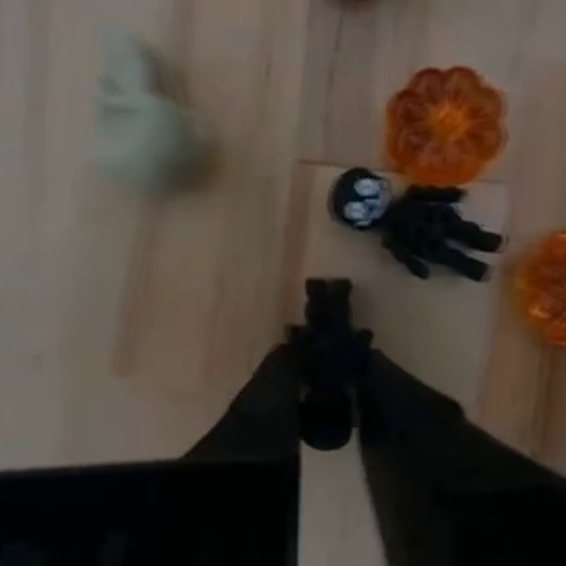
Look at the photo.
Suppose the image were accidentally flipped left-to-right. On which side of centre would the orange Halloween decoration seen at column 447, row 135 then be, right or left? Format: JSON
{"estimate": "left"}
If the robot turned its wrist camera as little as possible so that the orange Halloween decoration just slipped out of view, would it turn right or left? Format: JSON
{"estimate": "left"}
